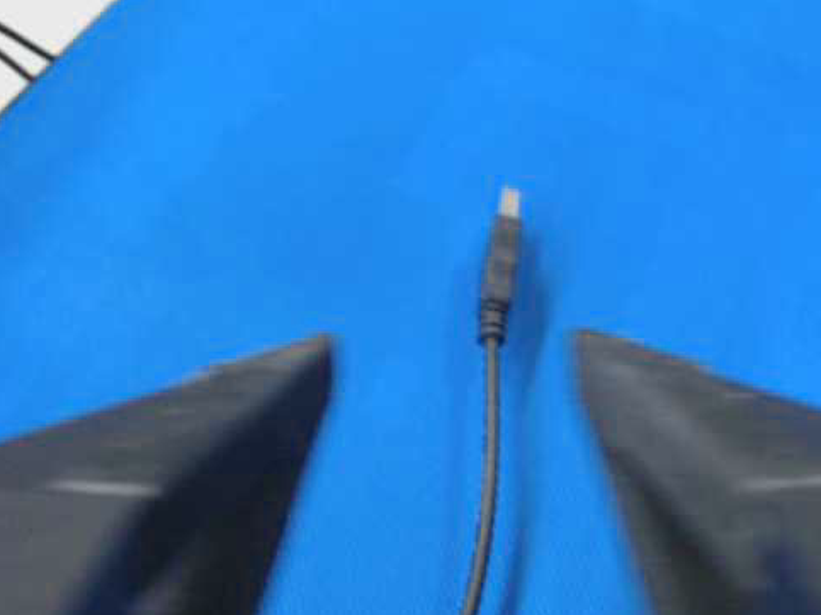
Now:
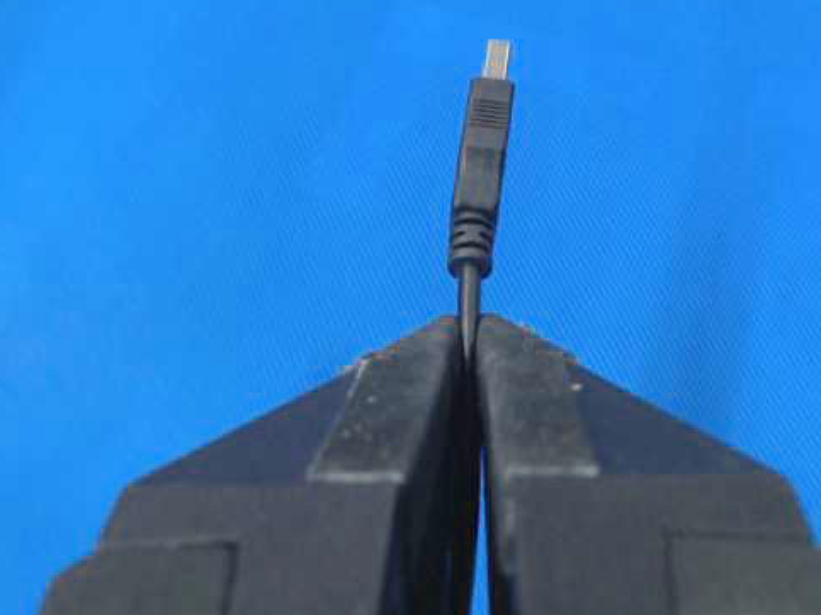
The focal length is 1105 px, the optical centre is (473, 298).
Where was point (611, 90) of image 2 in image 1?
[656, 134]
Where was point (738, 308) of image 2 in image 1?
[761, 314]
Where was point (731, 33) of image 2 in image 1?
[764, 98]
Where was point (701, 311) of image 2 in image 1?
[728, 314]
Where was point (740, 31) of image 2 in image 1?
[772, 97]
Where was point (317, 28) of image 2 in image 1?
[403, 66]
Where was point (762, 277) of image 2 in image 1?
[783, 291]
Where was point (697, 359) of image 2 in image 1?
[723, 352]
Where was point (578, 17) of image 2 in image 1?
[631, 76]
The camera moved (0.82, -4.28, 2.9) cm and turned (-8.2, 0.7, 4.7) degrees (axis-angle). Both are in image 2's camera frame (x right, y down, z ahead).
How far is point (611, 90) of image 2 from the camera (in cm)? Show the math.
Match in image 1: (656, 134)
Lens distortion: small
Corrected for the turn = (656, 134) rotated by (8.2, -0.7, -4.7) degrees = (627, -46)
Shift in y = -46 - 90 = -136 px
Pixels from centre = -46 - 298 = -344 px
Depth = (focal length * move down - pixels from centre * move ahead) / shift = (1105 * (-4.28) - (-344) * 2.9) / (-136) = (-4729.4 - (-997.6)) / (-136) = -3731.8 / (-136) = 27.4 cm
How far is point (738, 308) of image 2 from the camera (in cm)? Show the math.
Match in image 1: (761, 314)
Lens distortion: small
Corrected for the turn = (761, 314) rotated by (8.2, -0.7, -4.7) degrees = (743, 132)
Shift in y = 132 - 308 = -176 px
Pixels from centre = 132 - 298 = -166 px
Depth = (focal length * move down - pixels from centre * move ahead) / shift = (1105 * (-4.28) - (-166) * 2.9) / (-176) = (-4729.4 - (-481.4)) / (-176) = -4248 / (-176) = 24.1 cm
